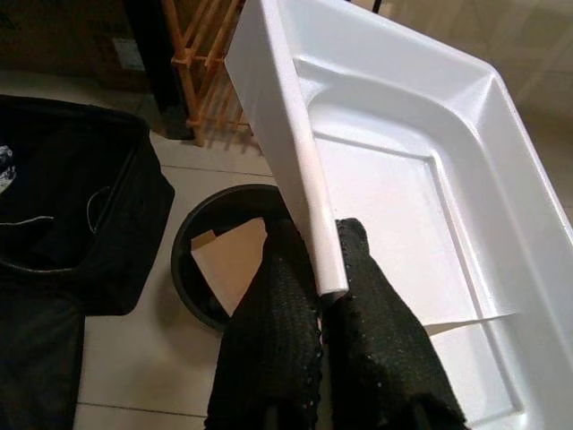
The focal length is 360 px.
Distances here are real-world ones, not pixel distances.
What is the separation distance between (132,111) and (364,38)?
95.7 centimetres

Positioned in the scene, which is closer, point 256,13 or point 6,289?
point 256,13

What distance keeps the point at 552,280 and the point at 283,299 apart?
145 millimetres

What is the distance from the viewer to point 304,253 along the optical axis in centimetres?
7.2

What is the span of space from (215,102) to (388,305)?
3.223 feet

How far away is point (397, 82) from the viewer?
161 millimetres

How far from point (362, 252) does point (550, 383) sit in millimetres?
131

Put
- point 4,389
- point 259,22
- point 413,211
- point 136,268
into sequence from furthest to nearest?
point 136,268 > point 4,389 > point 413,211 > point 259,22

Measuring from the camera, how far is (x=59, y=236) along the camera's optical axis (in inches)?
22.58

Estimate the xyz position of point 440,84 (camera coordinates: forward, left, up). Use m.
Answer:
(0.172, -0.074, 0.061)

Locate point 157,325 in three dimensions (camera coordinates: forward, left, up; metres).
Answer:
(0.700, 0.252, -0.220)

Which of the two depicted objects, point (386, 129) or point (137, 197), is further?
point (137, 197)

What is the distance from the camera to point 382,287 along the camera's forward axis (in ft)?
0.214

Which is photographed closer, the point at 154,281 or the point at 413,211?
the point at 413,211

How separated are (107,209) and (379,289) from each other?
59.5 centimetres

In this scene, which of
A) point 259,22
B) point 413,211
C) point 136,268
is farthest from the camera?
point 136,268

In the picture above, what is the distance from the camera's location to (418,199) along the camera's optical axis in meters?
0.165

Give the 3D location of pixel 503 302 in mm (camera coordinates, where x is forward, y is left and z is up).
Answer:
(162, -98, -40)

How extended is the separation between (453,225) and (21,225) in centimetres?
64.8

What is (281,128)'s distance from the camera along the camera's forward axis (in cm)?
8.7

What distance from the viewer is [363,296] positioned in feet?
0.206

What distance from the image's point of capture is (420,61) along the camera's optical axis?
0.526 ft

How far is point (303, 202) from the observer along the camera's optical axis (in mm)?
76
